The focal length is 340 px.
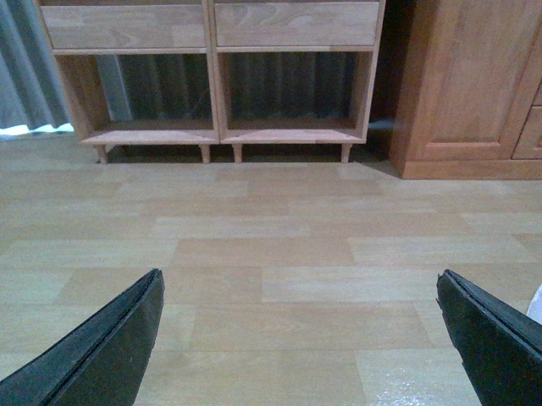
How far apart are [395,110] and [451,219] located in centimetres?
50.4

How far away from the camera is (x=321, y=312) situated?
750mm

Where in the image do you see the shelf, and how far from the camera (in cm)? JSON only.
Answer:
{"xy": [212, 90], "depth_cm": 125.9}

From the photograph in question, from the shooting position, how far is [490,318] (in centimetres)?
7.8

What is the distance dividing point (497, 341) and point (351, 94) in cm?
150.5

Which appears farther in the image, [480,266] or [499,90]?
[499,90]

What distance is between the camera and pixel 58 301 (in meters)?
0.775

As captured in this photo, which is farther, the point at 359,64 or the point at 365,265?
the point at 359,64

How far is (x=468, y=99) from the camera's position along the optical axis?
115.0cm

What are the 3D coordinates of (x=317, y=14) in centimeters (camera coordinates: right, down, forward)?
(15.2, -63.7, 110.7)

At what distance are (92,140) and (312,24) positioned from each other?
0.986 m

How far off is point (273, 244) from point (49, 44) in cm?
105.7

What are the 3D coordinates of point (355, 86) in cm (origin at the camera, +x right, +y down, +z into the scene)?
(35.1, -50.5, 140.5)

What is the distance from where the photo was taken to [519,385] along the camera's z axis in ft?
0.236

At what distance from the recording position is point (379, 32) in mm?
1140

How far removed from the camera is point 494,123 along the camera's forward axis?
47.01 inches

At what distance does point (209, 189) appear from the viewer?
4.030 feet

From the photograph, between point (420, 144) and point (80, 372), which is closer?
point (80, 372)
